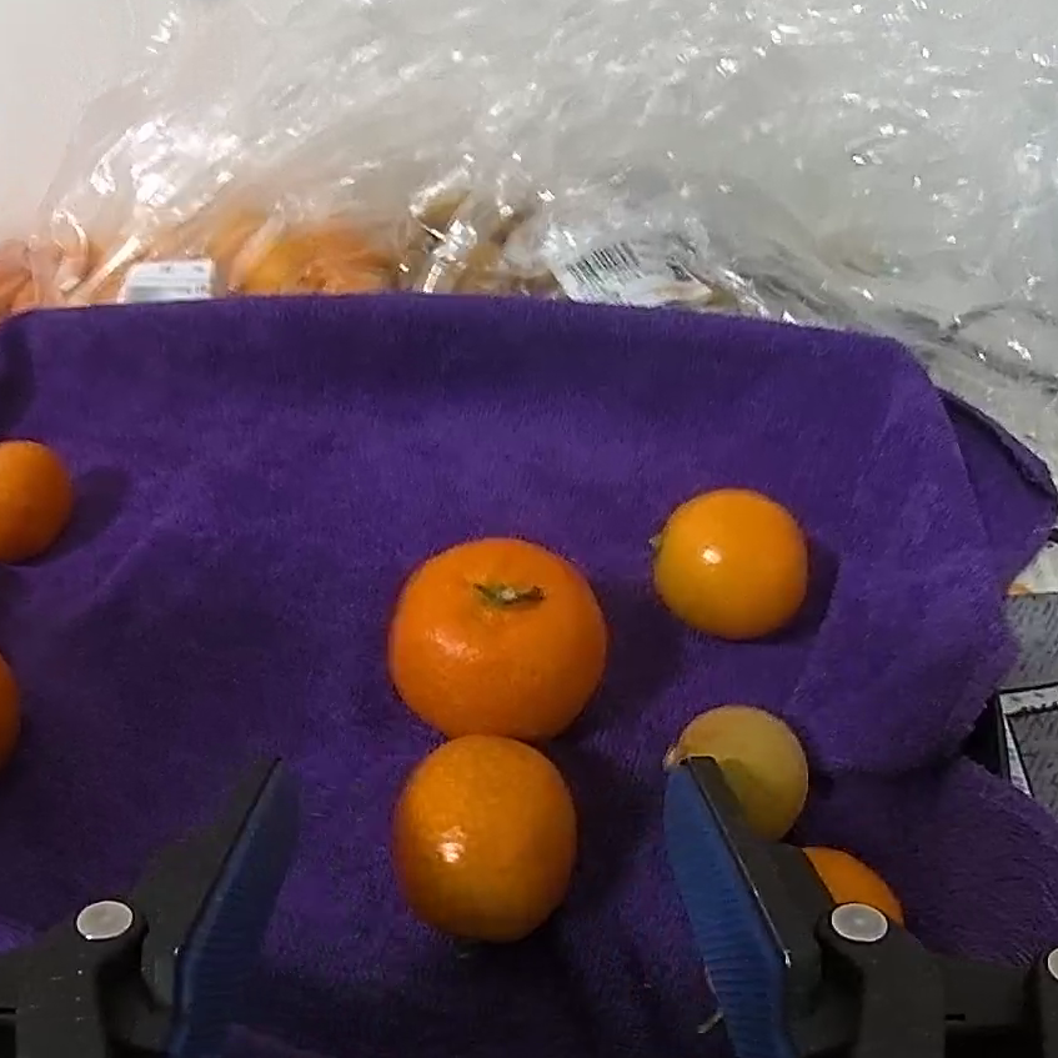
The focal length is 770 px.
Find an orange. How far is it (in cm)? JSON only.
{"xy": [482, 843], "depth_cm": 11.7}
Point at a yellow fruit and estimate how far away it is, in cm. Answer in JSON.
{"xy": [761, 758], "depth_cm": 12.6}
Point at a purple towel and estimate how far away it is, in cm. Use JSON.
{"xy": [267, 460], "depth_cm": 22.9}
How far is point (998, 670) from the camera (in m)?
0.12
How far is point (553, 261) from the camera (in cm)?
23.2
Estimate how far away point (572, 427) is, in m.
0.22
